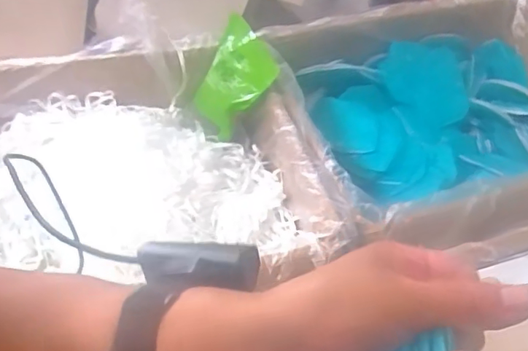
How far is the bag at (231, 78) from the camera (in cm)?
79.9
